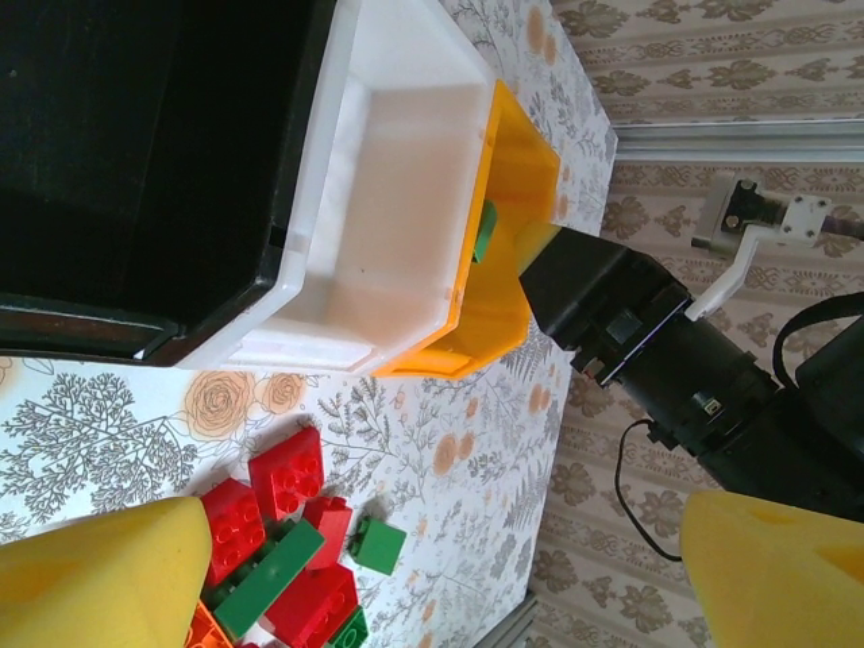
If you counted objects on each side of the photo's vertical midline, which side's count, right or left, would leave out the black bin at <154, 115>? right
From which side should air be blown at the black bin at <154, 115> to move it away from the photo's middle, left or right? right
